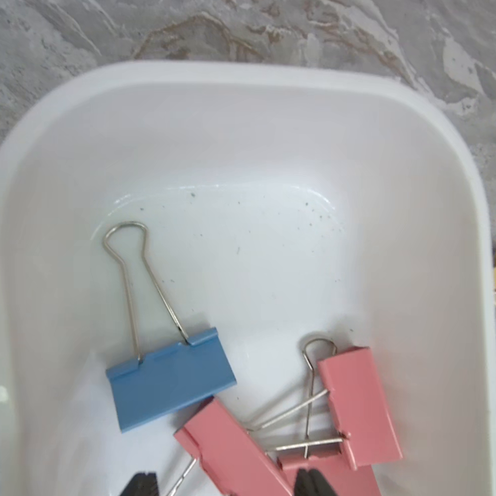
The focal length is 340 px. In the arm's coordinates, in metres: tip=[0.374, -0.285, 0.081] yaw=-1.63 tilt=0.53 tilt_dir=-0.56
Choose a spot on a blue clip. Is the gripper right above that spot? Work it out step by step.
Blue clip: pixel (162, 381)
Where the gripper would land: (193, 416)
Gap right in the image: about -0.013 m
Gap up in the image: about 0.015 m
Image right, in the arm's axes = (cos(yaw), sin(yaw)) = (cos(-1.63), sin(-1.63)) = (-0.059, -0.998)
Image up, in the arm's axes = (-sin(yaw), cos(yaw)) = (0.998, -0.059)
Move = gap right * image right + gap up * image up = -0.013 * (-0.059, -0.998) + 0.015 * (0.998, -0.059) = (0.016, 0.012) m
Target = tip + move = (0.374, -0.285) + (0.016, 0.012) = (0.390, -0.273) m
Distance to move = sqrt(0.016^2 + 0.012^2) = 0.02000 m
Lined up (within 0.02 m)? 0.02000 >= 0.02, so no
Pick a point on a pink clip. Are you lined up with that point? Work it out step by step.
Pink clip: pixel (212, 438)
Where the gripper would land: (193, 416)
Gap right in the image: about 0.007 m
Gap up in the image: about -0.008 m
Image right, in the arm's axes = (cos(yaw), sin(yaw)) = (cos(-1.63), sin(-1.63)) = (-0.059, -0.998)
Image up, in the arm's axes = (-sin(yaw), cos(yaw)) = (0.998, -0.059)
Move = gap right * image right + gap up * image up = 0.007 * (-0.059, -0.998) + (-0.008) * (0.998, -0.059) = (-0.008, -0.007) m
Target = tip + move = (0.374, -0.285) + (-0.008, -0.007) = (0.366, -0.292) m
Distance to move = sqrt((-0.008)^2 + (-0.007)^2) = 0.011 m
Lined up (within 0.02 m)? 0.011 < 0.02, so yes
